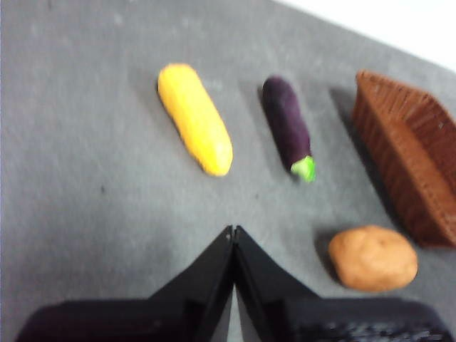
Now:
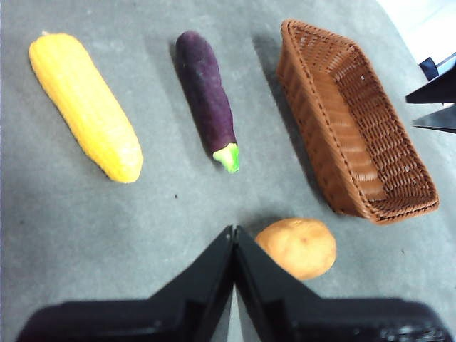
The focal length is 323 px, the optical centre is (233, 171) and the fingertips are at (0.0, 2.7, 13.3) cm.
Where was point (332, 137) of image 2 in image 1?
[409, 164]
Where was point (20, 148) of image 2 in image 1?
[143, 141]
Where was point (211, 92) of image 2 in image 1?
[291, 118]
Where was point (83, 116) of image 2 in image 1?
[191, 120]
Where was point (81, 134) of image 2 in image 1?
[189, 133]
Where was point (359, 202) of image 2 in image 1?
[443, 224]
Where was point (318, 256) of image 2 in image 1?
[398, 261]
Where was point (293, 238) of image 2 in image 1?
[370, 238]
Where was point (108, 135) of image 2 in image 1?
[209, 133]
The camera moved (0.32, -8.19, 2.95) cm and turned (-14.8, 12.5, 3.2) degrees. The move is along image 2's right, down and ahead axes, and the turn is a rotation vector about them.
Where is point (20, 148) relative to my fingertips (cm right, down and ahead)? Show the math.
In image 1: (143, 141)
Lens distortion: small
Corrected for the turn = (143, 141) rotated by (14.8, -12.5, -3.2) degrees = (47, 53)
Parallax in y = 53 - 148 = -95 px
Pixels from centre = 53 - 171 = -118 px
Depth = (focal length * move down - pixels from centre * move ahead) / parallax = (323 * (-8.19) - (-118) * 2.95) / (-95) = (-2645.37 - (-348.1)) / (-95) = -2297.27 / (-95) = 24.2 cm
Right of the camera = (x - centre x) * depth / focal length = (20 - 233) * 24.2 / 323 = -16.0 cm
Down from the camera = (y - centre y) * depth / focal length = (148 - 171) * 24.2 / 323 = -1.7 cm
From the fingertips = (right, down, depth) - fingertips = (-16.0, -1.7, 24.2) - (0.0, 2.7, 13.3) = (-16.0, -4.4, 10.9) cm
If I closed now, would that point be between the fingertips? no
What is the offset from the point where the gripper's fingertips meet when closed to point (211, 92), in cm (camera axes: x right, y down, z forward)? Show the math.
In image 1: (291, 118)
Lens distortion: small
Corrected for the turn = (291, 118) rotated by (14.8, -12.5, -3.2) degrees = (216, 26)
Parallax in y = 26 - 92 = -66 px
Pixels from centre = 26 - 171 = -145 px
Depth = (focal length * move down - pixels from centre * move ahead) / parallax = (323 * (-8.19) - (-145) * 2.95) / (-66) = (-2645.37 - (-427.75)) / (-66) = -2217.62 / (-66) = 33.6 cm
Right of the camera = (x - centre x) * depth / focal length = (211 - 233) * 33.6 / 323 = -2.3 cm
Down from the camera = (y - centre y) * depth / focal length = (92 - 171) * 33.6 / 323 = -8.2 cm
From the fingertips = (right, down, depth) - fingertips = (-2.3, -8.2, 33.6) - (0.0, 2.7, 13.3) = (-2.3, -10.9, 20.3) cm
If I closed now, would that point be between the fingertips? no
